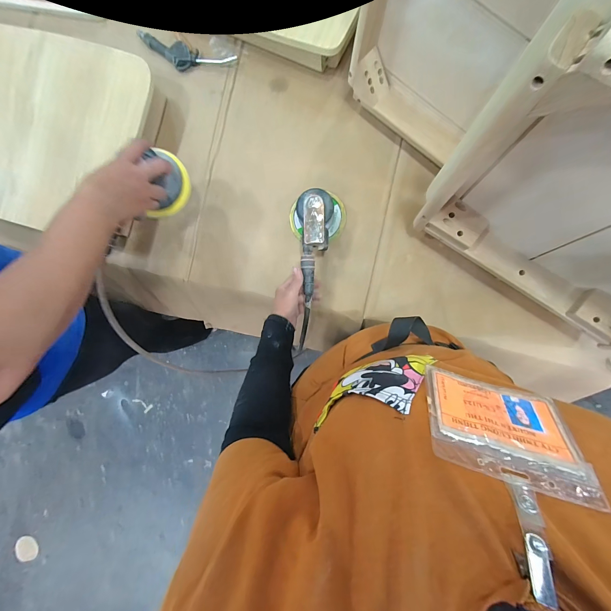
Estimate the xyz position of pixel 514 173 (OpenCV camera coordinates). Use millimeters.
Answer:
(285, -181, 387)

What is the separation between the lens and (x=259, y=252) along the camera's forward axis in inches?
24.02

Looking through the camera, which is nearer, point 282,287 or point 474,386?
point 474,386

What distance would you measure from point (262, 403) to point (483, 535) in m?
0.302

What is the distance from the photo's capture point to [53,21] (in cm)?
66.0

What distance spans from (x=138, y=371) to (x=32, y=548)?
3.739ft

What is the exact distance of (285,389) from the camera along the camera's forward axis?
44.4cm

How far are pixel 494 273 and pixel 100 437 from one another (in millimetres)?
1820

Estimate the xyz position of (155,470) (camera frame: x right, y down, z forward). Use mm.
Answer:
(-735, 813, 1397)

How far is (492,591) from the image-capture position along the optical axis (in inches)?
5.37

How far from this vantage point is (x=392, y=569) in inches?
5.62

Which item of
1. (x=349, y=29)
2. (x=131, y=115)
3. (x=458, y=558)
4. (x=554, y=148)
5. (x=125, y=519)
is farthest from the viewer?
(x=125, y=519)

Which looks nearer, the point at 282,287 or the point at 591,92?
the point at 591,92

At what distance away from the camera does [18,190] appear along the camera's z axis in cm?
58.3

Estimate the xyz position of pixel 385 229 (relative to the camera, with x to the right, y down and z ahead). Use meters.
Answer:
(0.165, -0.158, 0.589)

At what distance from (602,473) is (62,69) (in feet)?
3.288

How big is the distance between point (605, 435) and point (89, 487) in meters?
2.022

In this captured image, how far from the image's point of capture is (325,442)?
0.201 m

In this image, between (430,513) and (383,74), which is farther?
(383,74)

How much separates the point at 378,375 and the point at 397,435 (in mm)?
63

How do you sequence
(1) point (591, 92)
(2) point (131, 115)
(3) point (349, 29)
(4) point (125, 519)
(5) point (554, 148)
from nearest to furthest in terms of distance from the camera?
(1) point (591, 92) → (5) point (554, 148) → (3) point (349, 29) → (2) point (131, 115) → (4) point (125, 519)

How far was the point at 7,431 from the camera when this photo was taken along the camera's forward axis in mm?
1456

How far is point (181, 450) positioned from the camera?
1.385m
